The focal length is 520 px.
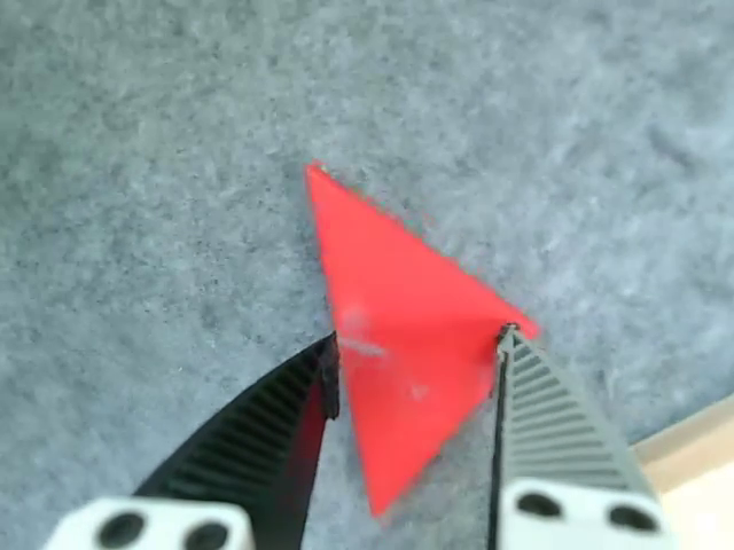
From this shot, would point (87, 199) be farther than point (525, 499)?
Yes

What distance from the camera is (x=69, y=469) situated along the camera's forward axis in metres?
0.16

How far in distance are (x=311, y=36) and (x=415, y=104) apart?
0.096 ft

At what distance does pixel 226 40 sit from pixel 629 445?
0.14m

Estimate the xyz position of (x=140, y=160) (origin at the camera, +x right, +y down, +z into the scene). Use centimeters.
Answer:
(-5.8, -2.9, 13.4)

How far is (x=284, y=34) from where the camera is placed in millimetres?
122

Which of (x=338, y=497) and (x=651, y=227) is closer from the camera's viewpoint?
(x=651, y=227)

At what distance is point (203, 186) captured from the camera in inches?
5.25

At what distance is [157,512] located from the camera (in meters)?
0.07

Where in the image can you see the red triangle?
(396, 288)

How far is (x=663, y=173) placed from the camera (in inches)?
4.63

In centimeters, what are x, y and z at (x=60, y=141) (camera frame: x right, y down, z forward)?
(-8.0, -3.5, 13.5)

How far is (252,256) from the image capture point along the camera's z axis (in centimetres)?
13.6

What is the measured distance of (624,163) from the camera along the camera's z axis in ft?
0.39

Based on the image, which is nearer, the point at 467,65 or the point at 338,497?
the point at 467,65

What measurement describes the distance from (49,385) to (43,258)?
3.8cm

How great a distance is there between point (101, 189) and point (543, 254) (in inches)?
4.51

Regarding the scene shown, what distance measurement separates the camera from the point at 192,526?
71mm
